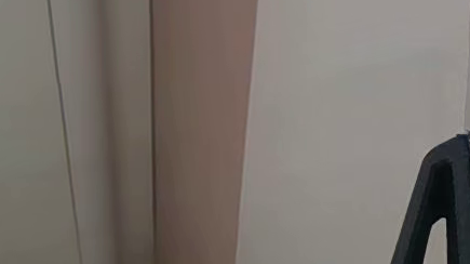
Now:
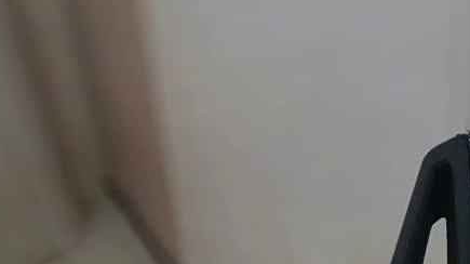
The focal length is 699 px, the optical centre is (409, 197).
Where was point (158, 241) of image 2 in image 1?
out of view
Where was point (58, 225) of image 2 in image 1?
out of view
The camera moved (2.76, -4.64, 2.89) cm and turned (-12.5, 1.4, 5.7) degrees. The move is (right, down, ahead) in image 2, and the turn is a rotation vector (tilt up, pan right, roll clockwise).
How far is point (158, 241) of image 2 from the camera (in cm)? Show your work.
Match in image 1: out of view, so can't triangulate
Depth ≈ 89.7 cm
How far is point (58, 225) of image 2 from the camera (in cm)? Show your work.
Match in image 1: out of view, so can't triangulate
Depth ≈ 91.0 cm
